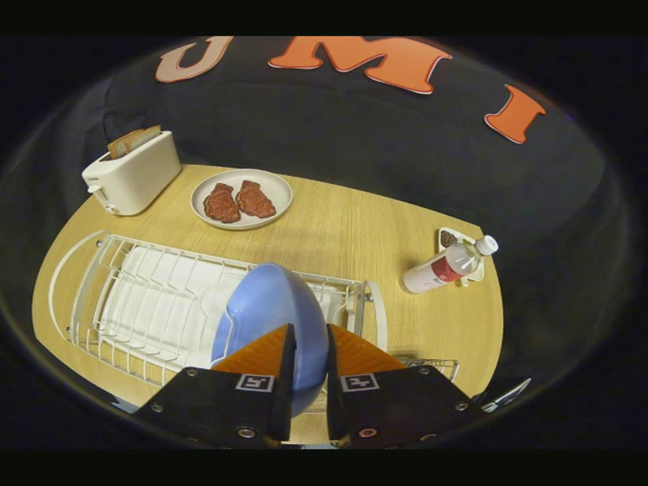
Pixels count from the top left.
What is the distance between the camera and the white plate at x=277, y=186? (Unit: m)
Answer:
It's roughly 0.376m from the lens.
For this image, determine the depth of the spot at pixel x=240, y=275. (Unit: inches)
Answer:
It's about 9.8in away.
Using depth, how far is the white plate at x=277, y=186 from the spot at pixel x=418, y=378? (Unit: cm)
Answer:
It comes to 40.2cm.
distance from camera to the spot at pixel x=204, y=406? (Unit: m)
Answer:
Estimated at 0.032m.
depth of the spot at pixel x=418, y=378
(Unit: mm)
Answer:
I'd say 55mm.
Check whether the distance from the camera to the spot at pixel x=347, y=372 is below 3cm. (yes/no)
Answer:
no
